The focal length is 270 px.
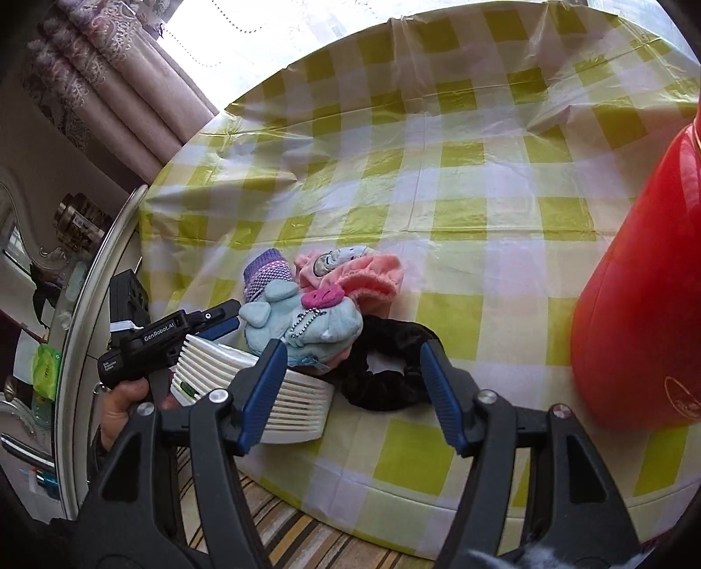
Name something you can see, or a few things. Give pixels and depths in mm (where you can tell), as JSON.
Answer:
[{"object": "black velvet scrunchie", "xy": [386, 372], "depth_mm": 194}, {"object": "pale blue plush toy", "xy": [302, 328], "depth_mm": 178}, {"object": "white slatted box", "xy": [289, 403], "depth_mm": 170}, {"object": "red jug", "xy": [635, 285]}]

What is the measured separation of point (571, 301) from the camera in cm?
16.3

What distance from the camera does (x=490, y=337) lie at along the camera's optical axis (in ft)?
0.612

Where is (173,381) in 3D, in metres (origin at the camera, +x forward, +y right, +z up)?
(0.155, -0.135, -0.081)

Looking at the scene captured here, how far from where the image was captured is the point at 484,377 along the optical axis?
0.174 m

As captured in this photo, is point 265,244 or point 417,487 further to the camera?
point 265,244

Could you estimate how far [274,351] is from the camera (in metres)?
0.106

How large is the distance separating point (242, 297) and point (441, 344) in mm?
276

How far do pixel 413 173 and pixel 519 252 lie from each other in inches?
6.73

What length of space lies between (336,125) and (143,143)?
0.390m

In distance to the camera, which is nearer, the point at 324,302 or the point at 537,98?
the point at 324,302

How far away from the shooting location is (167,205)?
1.279ft

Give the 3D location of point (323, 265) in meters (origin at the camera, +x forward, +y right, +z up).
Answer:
(0.266, -0.031, 0.007)

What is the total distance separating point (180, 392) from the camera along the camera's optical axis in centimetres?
14.5

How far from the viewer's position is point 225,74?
1.492 ft

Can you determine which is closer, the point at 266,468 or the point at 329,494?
the point at 329,494

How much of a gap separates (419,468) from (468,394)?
13.5 centimetres

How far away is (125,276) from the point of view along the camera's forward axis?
20.8cm
